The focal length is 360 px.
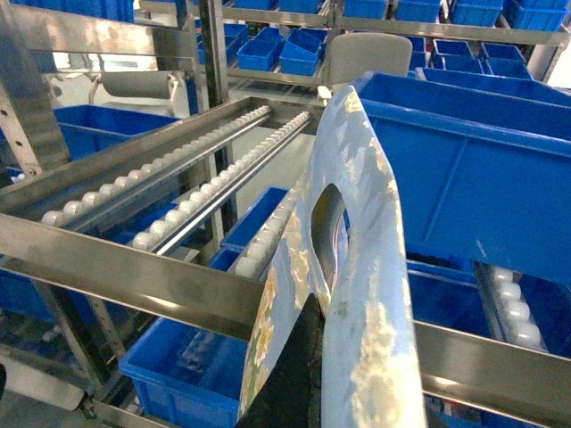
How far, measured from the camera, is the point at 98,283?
456 mm

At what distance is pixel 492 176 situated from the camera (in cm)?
39.5

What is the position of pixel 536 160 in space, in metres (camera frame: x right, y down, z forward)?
(0.259, -0.065, 0.373)

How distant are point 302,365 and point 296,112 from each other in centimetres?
126.5

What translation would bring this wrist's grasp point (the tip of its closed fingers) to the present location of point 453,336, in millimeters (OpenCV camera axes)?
(159, 96, 266)

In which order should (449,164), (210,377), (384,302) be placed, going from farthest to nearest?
(210,377)
(449,164)
(384,302)

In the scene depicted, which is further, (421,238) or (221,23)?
(221,23)

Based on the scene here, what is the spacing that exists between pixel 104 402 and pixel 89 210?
22.17 inches

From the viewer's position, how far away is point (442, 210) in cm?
43.3

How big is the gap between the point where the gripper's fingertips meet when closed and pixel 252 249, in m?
0.387

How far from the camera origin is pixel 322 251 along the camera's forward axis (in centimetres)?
11.0

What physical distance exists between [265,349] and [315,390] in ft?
0.258

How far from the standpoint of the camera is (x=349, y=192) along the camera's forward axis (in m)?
0.083

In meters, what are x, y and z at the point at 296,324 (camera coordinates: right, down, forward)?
(0.001, 0.023, 0.081)

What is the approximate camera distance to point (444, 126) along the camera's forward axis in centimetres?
37.5

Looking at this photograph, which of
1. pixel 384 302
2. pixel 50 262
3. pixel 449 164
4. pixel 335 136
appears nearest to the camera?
pixel 384 302

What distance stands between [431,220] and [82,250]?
0.441m

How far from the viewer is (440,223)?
0.440 m

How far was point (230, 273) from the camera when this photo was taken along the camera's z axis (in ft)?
1.350

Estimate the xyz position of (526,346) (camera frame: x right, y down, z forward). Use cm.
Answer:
(25.4, 13.5, 38.2)

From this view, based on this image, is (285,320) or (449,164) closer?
(285,320)

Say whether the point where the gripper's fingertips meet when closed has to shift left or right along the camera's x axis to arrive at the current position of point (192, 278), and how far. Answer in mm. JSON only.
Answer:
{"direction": "left", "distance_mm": 124}

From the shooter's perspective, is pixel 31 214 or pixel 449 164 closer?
pixel 449 164

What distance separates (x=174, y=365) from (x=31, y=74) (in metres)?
0.715

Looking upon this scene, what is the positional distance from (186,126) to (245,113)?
330mm

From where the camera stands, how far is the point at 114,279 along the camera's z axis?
0.447 m

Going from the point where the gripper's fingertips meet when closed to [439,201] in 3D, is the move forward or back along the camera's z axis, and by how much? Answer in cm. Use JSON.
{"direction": "forward", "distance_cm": 32.7}
